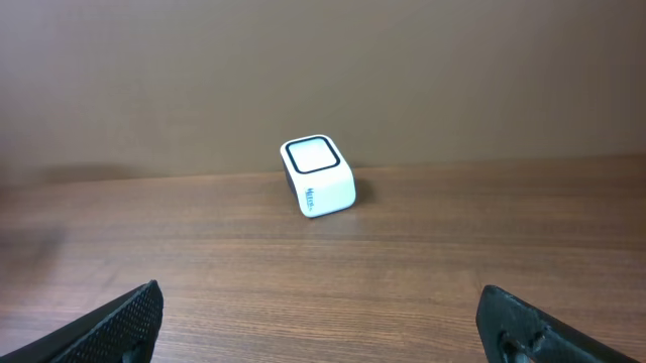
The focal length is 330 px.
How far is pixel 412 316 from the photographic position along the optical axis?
0.31 metres

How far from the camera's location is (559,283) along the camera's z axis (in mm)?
322

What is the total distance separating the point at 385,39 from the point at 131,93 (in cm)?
50.0

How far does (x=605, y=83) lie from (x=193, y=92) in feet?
2.27

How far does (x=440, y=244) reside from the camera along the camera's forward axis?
40.1 cm

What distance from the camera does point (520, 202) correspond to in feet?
1.51

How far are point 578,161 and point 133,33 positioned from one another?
0.81 meters

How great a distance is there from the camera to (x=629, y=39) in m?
0.47

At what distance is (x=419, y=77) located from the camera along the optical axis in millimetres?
541

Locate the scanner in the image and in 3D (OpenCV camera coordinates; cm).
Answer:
(318, 175), at (-0.2, -0.7, 48.6)

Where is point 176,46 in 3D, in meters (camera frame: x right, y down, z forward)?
(-0.260, -0.242, 0.588)

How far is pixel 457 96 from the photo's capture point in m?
0.54

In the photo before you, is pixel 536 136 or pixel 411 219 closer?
pixel 411 219

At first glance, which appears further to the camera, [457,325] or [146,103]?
[146,103]

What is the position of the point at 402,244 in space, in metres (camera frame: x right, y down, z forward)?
(0.104, 0.080, 0.411)

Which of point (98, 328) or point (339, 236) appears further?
point (339, 236)

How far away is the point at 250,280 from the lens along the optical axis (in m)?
0.39

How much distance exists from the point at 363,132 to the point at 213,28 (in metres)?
0.32
